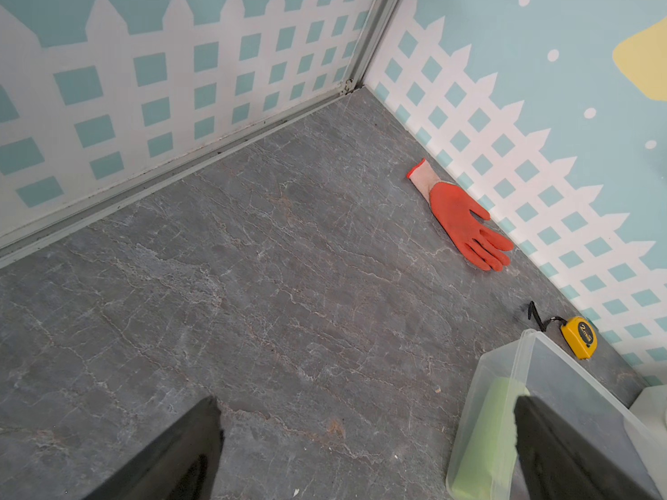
Q: How far is the orange glove seen at (465, 219) from where the picture was taken?
A: The orange glove seen at (465, 219) is at a depth of 49.8 cm.
Q: distance the spot at (575, 368) and the orange glove seen at (465, 219)
A: The 3D distance between the spot at (575, 368) and the orange glove seen at (465, 219) comes to 25.2 cm.
Q: The spot at (305, 350) — depth?
A: Judging by eye, the spot at (305, 350) is 33.4 cm from the camera.
Q: In the actual world, the spot at (344, 174) is how far from the spot at (621, 116)?
A: Measured in 3D, the distance from the spot at (344, 174) to the spot at (621, 116) is 40.9 cm.
Q: From the camera, how far is the spot at (344, 174)?
A: The depth of the spot at (344, 174) is 46.2 cm.
Q: Not the pixel distance, the real one: how far is the spot at (218, 35) from the spot at (487, 105)?
A: As the crow flies, the spot at (218, 35) to the spot at (487, 105) is 42.2 cm.
Q: Report the depth value at the spot at (621, 116).
A: The camera sees the spot at (621, 116) at a depth of 39.0 cm.
